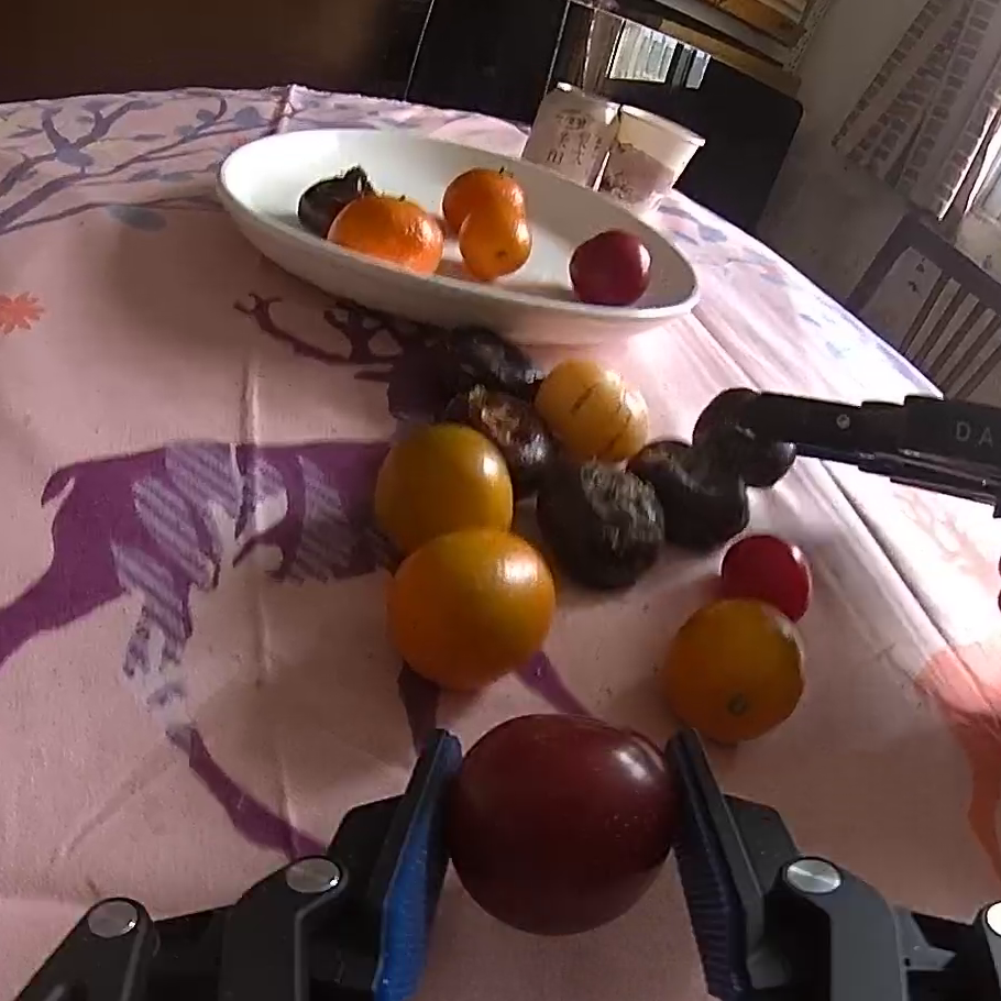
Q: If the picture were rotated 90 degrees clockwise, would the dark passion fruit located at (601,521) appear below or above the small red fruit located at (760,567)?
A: Above.
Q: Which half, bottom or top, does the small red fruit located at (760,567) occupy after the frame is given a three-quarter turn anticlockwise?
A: Bottom.
